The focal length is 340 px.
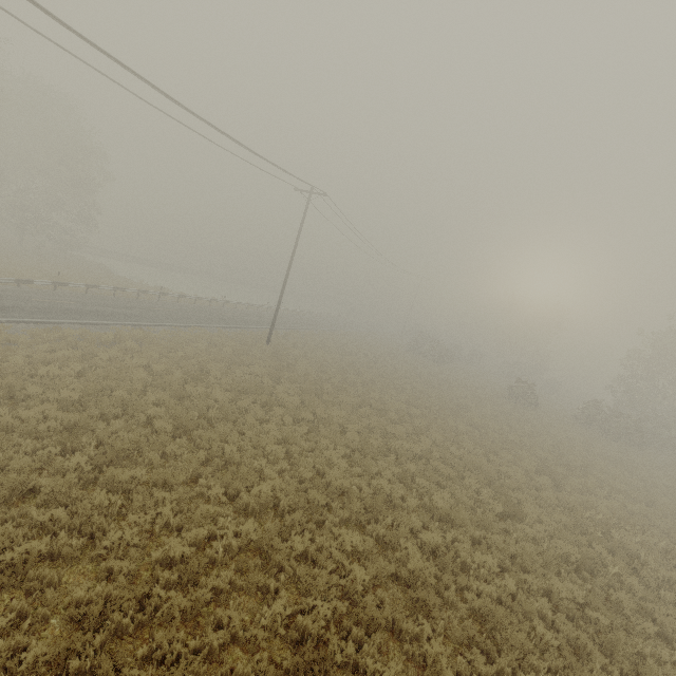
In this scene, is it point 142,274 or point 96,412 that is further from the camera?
point 142,274

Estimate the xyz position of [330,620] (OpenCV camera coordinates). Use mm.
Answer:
(-151, 5368, 6422)

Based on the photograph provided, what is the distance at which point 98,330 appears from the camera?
18438 millimetres

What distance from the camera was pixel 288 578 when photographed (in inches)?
282

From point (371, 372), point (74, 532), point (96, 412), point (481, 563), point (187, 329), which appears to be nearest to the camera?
point (74, 532)

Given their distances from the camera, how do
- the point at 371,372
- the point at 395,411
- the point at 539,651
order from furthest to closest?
the point at 371,372
the point at 395,411
the point at 539,651

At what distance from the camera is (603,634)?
7.54 m

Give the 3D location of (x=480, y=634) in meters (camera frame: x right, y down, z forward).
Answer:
(3.04, 6.34, 7.23)

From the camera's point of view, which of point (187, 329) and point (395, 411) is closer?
point (395, 411)

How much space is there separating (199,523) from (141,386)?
23.7ft

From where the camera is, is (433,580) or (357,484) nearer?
(433,580)

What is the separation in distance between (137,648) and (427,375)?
31.5m

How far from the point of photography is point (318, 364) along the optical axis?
79.0 feet

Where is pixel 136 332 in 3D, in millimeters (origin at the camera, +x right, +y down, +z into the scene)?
(-11106, -321, 18656)

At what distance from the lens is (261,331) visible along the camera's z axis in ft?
104

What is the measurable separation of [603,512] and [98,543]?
58.6 ft

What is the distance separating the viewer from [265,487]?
9.04 metres

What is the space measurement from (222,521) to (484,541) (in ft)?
24.7

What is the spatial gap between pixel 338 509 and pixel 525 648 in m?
4.82

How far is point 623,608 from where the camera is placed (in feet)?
29.9

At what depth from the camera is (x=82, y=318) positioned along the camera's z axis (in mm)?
18953

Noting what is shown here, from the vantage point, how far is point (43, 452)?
8.08 meters
